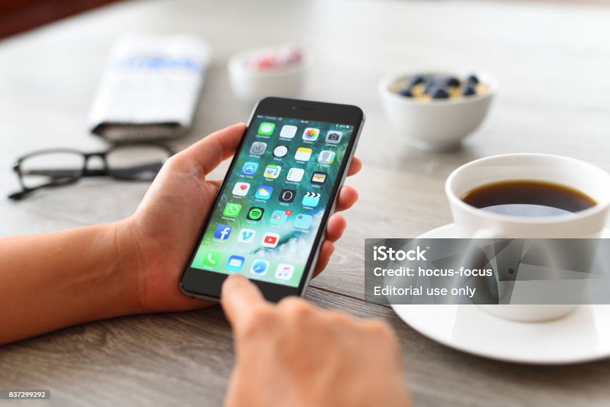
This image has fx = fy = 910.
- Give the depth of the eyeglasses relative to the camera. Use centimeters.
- 83.9cm
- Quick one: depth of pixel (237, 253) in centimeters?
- 59.5cm
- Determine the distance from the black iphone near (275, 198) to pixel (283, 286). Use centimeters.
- 7.1cm
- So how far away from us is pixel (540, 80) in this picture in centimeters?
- 92.6cm
